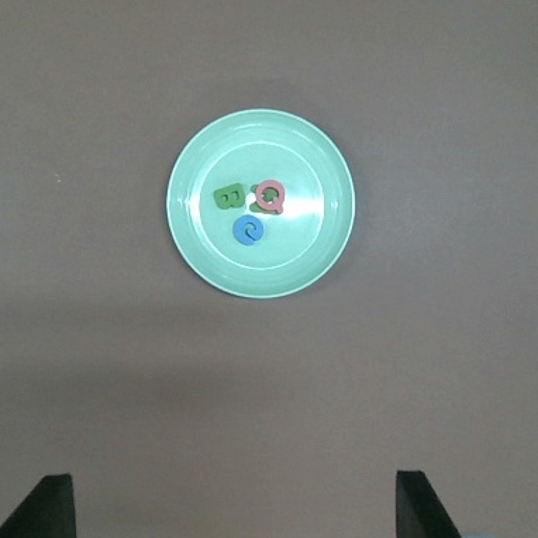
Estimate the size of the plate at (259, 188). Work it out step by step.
Real size ≈ 19.9 cm
Opposite edges: (166, 204), (354, 204)
Size in pixels = 354 − 166 = 188 px
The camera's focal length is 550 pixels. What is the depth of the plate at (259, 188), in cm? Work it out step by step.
Depth = focal length × real size ÷ size in pixels = 550 × 19.9 ÷ 188 = 58.2 cm
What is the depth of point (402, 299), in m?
0.608
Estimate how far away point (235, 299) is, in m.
0.605
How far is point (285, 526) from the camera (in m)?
0.623
